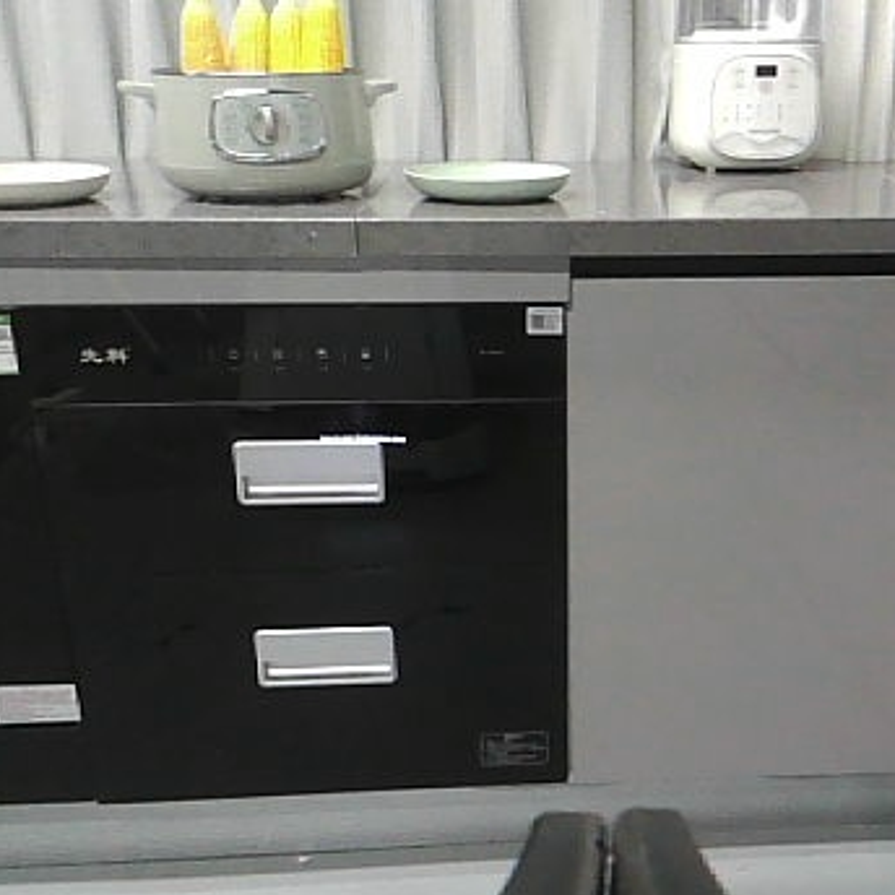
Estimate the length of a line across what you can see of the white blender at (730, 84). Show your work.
Actual span ≈ 20.3 cm
Edge pixels: (672, 84), (818, 84)
Apparent span = 818 - 672 = 146 px
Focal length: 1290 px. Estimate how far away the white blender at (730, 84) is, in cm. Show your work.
Depth = focal length × actual span / apparent span = 1290 × 20.3 / 146 = 179.4 cm
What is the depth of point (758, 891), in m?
1.64
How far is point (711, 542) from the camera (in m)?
1.55
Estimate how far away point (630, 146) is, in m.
1.97
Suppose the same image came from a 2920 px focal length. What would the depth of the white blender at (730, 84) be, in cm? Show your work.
Depth = focal length × actual span / apparent span = 2920 × 20.3 / 146 = 406.0 cm
